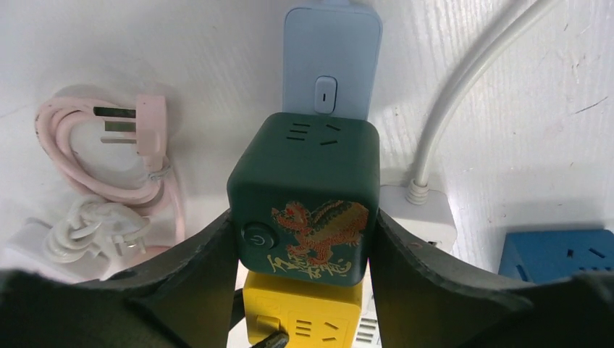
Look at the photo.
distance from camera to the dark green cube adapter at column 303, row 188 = 0.11 meters
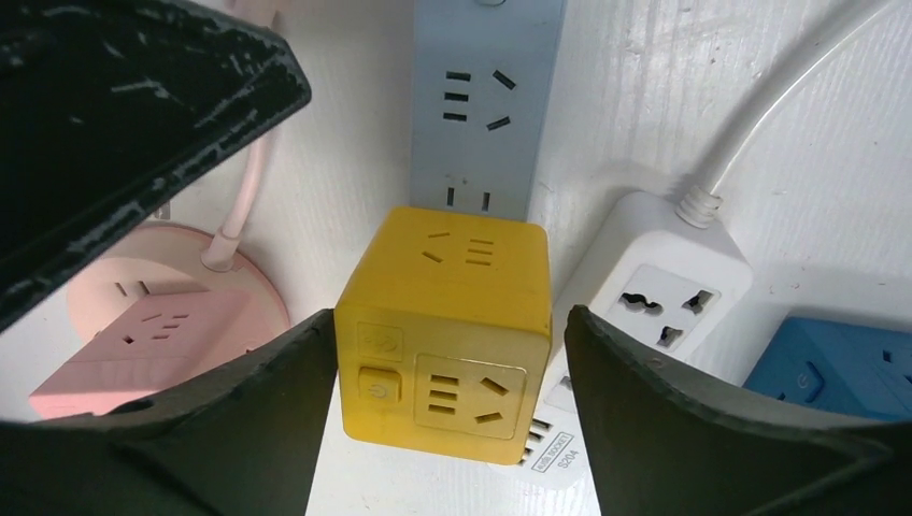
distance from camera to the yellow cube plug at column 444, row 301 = 0.12 meters
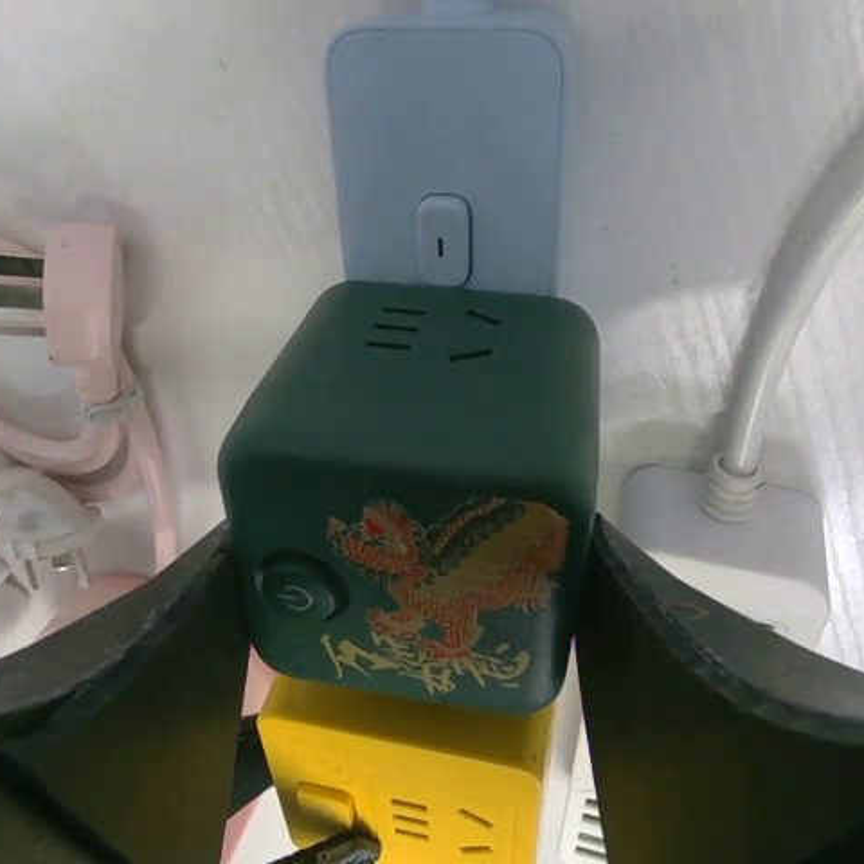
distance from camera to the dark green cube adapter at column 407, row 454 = 0.11 meters
